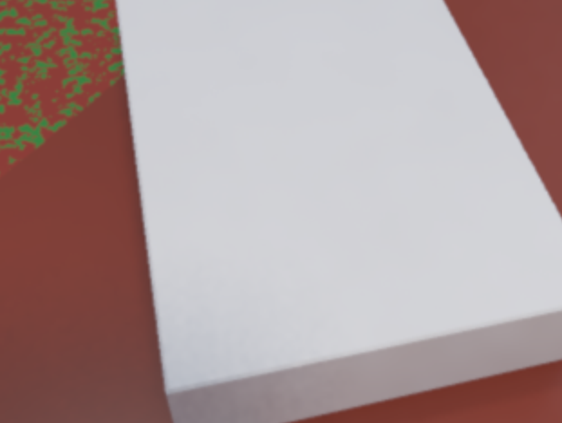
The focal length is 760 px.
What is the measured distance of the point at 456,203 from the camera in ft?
0.701

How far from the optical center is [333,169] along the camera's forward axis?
0.222m

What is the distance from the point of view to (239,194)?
0.216 metres

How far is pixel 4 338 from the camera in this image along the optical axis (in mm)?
226

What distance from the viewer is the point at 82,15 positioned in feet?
1.045

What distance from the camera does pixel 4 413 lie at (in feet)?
0.695

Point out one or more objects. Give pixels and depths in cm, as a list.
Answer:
- box (335, 203): 21.4 cm
